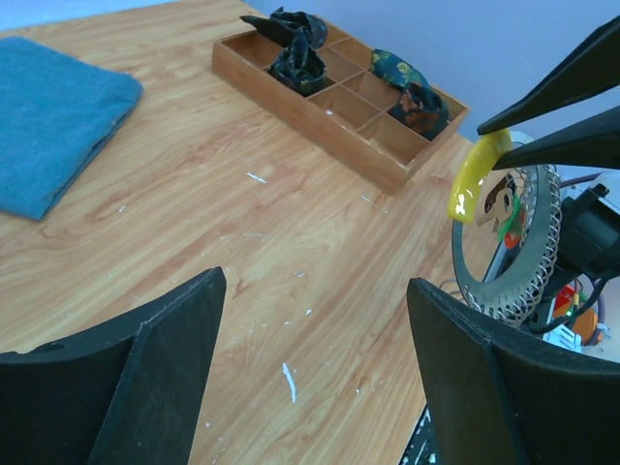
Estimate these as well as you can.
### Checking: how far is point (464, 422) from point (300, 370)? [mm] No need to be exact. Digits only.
258

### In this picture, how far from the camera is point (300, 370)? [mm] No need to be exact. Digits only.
334

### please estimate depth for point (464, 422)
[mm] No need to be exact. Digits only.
91

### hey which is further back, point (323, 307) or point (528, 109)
point (323, 307)

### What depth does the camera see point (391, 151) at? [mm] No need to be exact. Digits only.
576

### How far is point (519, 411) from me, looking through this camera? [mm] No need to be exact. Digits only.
67

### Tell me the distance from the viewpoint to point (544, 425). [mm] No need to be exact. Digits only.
60

